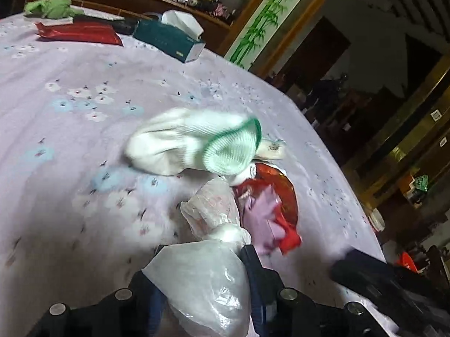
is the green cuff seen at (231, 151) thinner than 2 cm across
no
